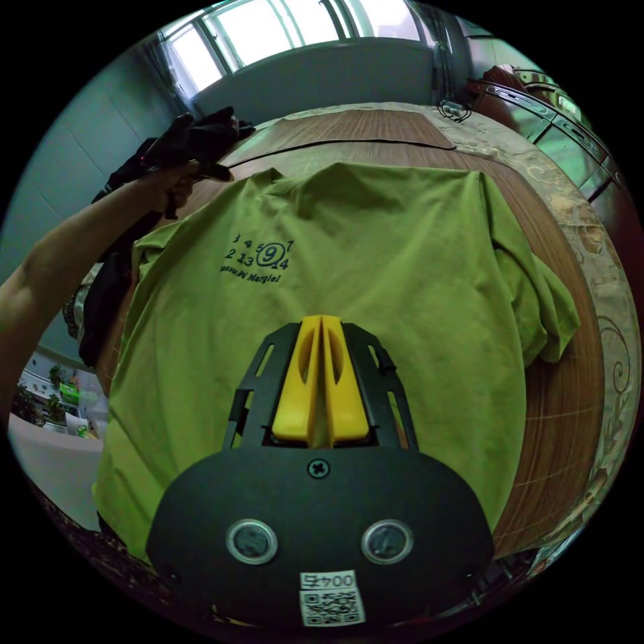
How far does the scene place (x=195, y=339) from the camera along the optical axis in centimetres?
19.4

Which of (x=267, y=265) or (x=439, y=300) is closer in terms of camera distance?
(x=439, y=300)

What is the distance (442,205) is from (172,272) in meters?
0.42

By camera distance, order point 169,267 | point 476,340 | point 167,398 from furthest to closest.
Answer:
point 169,267
point 167,398
point 476,340

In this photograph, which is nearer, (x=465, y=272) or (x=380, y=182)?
(x=465, y=272)

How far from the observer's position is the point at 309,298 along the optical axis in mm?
183

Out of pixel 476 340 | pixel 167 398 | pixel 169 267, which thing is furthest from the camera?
pixel 169 267

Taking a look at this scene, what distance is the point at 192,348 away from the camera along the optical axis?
0.19 metres

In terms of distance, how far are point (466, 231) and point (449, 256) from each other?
40 millimetres

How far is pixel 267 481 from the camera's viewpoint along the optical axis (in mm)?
41

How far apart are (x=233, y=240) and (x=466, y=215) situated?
305 millimetres

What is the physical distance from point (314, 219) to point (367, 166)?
0.10m

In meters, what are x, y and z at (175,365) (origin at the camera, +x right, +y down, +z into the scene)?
(-0.185, 0.046, 0.191)

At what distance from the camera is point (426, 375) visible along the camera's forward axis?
13.6 cm

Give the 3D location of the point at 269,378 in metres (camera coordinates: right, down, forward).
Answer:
(-0.023, 0.022, 0.079)

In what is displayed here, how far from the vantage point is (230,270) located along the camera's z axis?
0.22 m

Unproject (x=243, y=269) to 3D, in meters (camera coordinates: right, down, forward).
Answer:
(-0.098, -0.073, 0.213)

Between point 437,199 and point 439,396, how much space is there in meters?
0.22

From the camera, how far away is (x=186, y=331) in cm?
20.3

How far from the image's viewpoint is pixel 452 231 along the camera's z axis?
0.513 ft

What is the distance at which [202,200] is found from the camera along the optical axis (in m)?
0.37

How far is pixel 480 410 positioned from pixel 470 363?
4.1 centimetres
